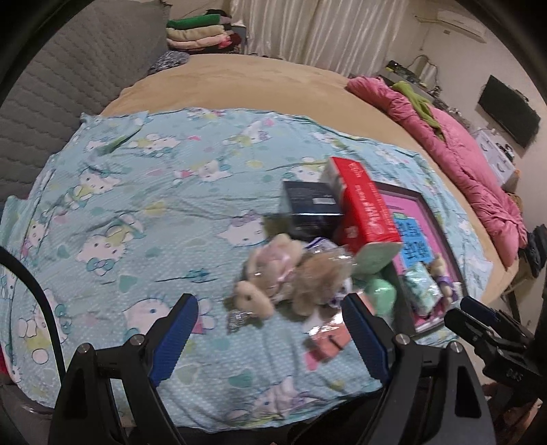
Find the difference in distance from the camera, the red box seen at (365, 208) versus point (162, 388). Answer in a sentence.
Seen from the camera, the red box seen at (365, 208) lies further off than point (162, 388) by about 95 mm.
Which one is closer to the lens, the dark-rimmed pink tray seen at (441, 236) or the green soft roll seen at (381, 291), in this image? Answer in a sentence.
Between the green soft roll seen at (381, 291) and the dark-rimmed pink tray seen at (441, 236), the nearer to the camera turns out to be the green soft roll.
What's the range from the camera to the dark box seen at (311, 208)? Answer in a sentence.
In this image, the depth of the dark box seen at (311, 208) is roughly 275 mm.
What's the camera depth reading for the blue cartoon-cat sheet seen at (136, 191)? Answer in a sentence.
The camera sees the blue cartoon-cat sheet seen at (136, 191) at a depth of 302 mm.
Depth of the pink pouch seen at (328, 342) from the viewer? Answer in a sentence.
Along the camera's viewing axis, the pink pouch seen at (328, 342) is 222 mm out.
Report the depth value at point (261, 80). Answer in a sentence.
Point (261, 80) appears at a camera distance of 742 mm.
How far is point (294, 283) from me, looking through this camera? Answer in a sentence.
Seen from the camera, point (294, 283) lies at a depth of 238 mm.
